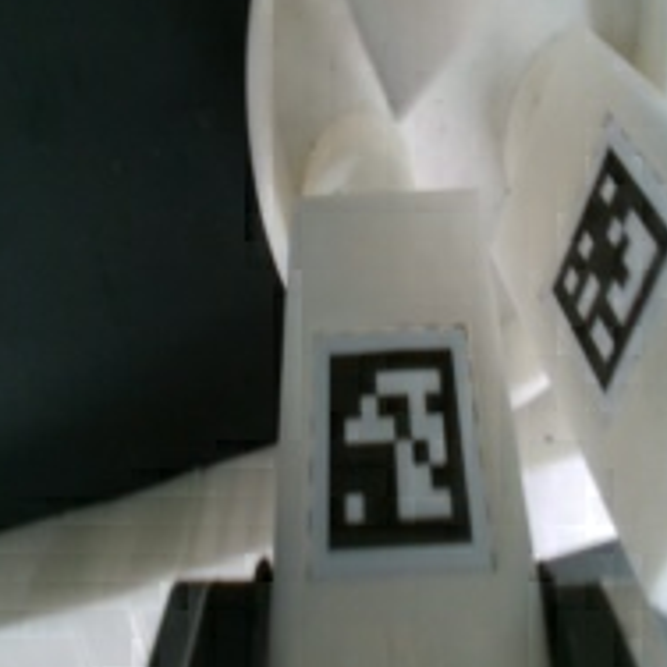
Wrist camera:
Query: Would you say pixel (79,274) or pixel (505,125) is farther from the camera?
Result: pixel (79,274)
